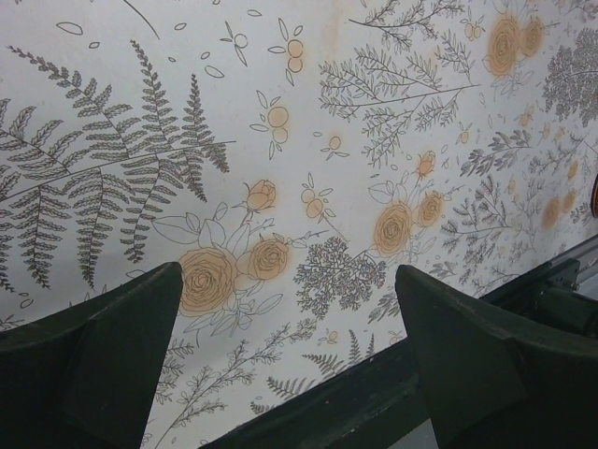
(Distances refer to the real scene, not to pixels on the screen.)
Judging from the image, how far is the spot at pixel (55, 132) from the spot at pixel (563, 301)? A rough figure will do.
approx 51 cm
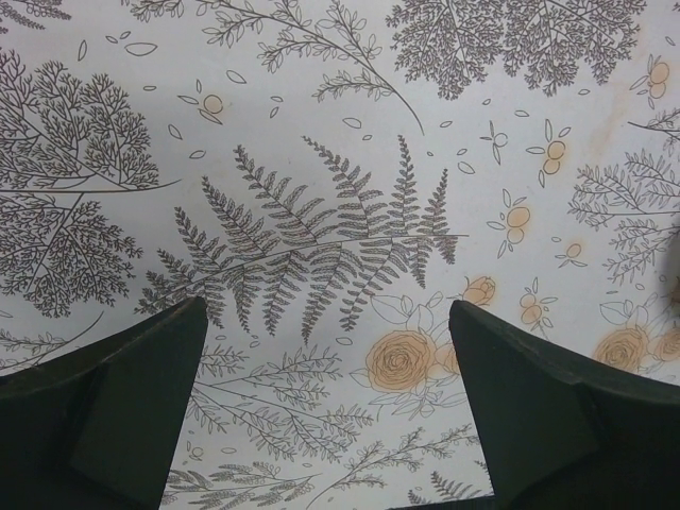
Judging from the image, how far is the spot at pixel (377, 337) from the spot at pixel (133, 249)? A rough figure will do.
approx 13 cm
